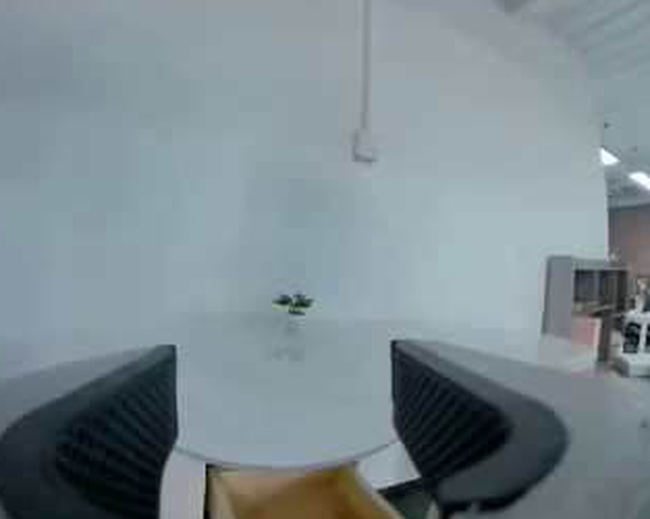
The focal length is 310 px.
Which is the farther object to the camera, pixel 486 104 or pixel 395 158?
pixel 486 104

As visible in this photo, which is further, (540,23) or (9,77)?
(540,23)

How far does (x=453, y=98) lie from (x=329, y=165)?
67.3 centimetres

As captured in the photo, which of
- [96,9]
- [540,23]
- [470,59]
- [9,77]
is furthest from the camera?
[540,23]

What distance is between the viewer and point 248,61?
81.1 cm

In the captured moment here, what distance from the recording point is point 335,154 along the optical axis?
0.947 m

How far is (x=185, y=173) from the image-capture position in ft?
2.535

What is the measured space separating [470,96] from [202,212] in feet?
3.933

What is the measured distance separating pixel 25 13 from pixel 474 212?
5.765 feet

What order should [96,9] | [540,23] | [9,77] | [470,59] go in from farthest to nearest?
[540,23], [470,59], [96,9], [9,77]

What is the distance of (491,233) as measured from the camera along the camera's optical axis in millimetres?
1249

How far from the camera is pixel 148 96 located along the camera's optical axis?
0.706m

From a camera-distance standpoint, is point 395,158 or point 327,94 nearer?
point 327,94

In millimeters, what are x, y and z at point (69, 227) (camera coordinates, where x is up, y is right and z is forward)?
(54, -662, 660)

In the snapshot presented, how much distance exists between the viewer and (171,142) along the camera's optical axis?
0.747 m

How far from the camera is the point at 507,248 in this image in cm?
129.9

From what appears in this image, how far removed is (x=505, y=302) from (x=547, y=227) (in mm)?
483

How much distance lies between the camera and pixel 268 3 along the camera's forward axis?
81.8 centimetres

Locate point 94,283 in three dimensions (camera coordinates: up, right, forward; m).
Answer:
(-0.088, -0.592, 0.700)

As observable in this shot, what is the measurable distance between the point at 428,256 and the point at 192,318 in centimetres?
80.0

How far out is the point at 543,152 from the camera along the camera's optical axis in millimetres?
1423

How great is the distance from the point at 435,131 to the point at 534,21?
1.396 m

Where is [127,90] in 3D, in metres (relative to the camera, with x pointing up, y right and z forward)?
(0.457, -0.552, 0.680)
